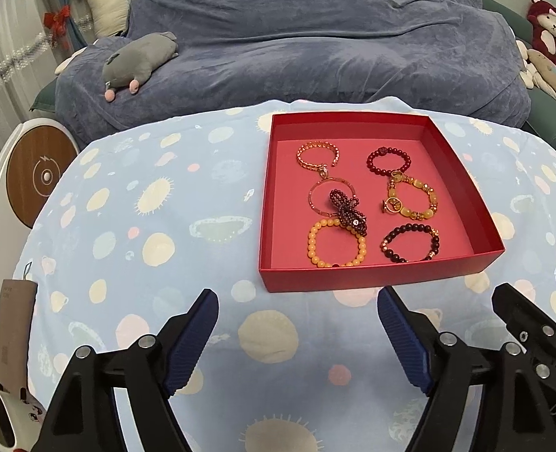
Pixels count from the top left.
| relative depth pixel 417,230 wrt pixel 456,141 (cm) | -9.3 |
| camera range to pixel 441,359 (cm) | 6.2 |
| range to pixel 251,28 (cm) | 91.0 |
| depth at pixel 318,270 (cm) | 18.9 |
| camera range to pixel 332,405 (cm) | 16.5 |
